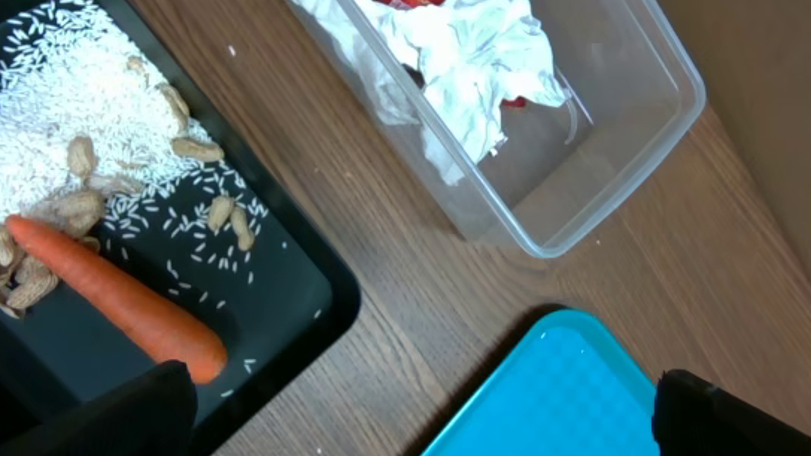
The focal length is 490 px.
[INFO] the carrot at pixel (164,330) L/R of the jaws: Left.
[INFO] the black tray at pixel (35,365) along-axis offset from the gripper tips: 130 millimetres.
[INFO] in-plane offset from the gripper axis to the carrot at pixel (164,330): Left: 143 millimetres, down: 99 millimetres.
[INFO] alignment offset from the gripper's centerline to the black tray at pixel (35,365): Left: 215 millimetres, down: 117 millimetres.
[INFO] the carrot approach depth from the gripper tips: 139 millimetres.
